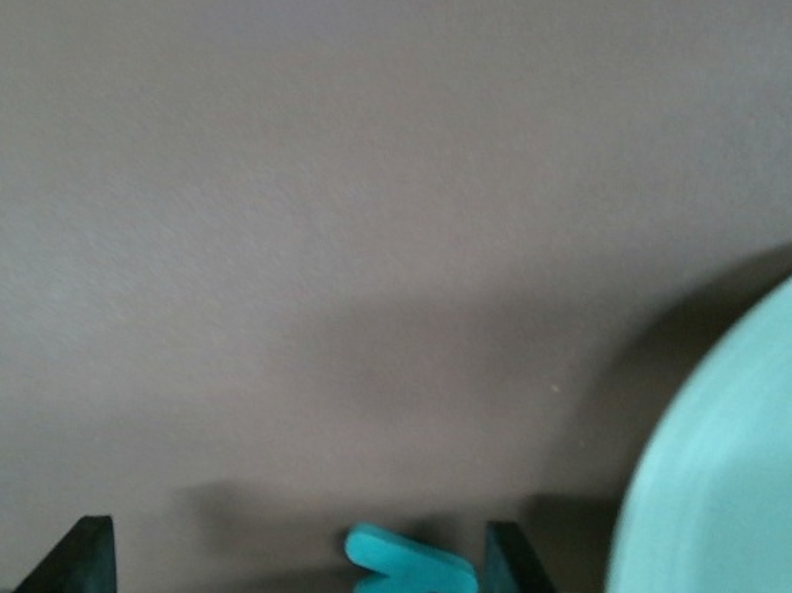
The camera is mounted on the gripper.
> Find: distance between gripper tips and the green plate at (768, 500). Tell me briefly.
The distance separating the green plate at (768, 500) from the fingertips is 4.5 inches.
